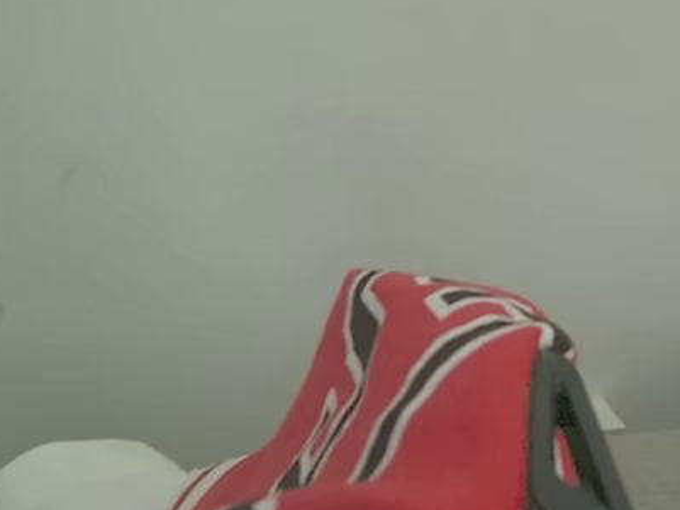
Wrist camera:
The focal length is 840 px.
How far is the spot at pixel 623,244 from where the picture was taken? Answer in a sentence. The spot at pixel 623,244 is at a depth of 548 millimeters.
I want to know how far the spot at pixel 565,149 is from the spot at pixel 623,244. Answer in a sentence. The actual distance between the spot at pixel 565,149 and the spot at pixel 623,244 is close to 94 millimeters.
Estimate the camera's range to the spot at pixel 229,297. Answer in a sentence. The z-distance from the camera to the spot at pixel 229,297 is 515 millimeters.
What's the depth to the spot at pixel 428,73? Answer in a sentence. The range from the camera to the spot at pixel 428,73 is 457 millimeters.
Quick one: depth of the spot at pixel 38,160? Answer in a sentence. The z-distance from the camera to the spot at pixel 38,160 is 448 millimeters.
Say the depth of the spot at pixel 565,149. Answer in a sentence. The spot at pixel 565,149 appears at a camera distance of 498 millimeters.
